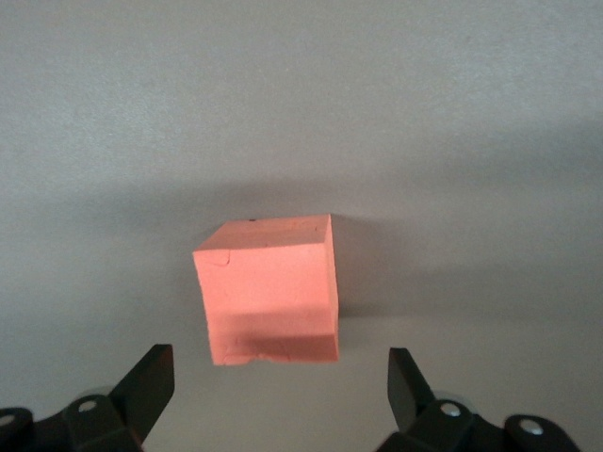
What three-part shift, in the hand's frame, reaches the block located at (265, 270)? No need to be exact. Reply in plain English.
The three-part move needed to put the fingertips on the block located at (265, 270) is 7mm left, 44mm up and 1mm forward.
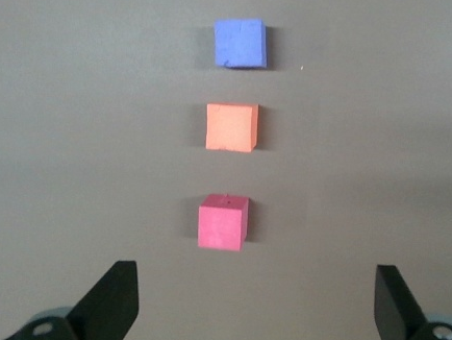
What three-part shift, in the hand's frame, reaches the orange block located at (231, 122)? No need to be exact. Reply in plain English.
The three-part move needed to put the fingertips on the orange block located at (231, 122) is 57mm left, 46mm up and 372mm forward.
